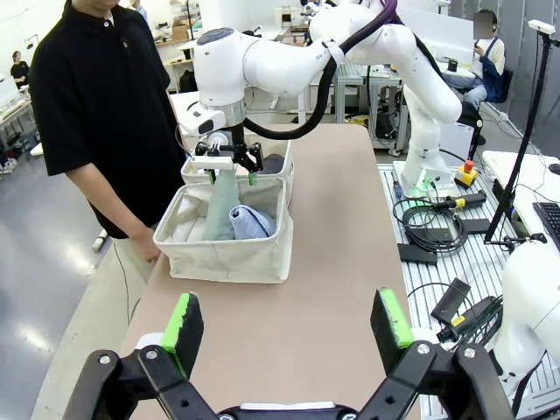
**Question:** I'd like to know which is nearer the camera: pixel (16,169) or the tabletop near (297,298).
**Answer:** the tabletop near (297,298)

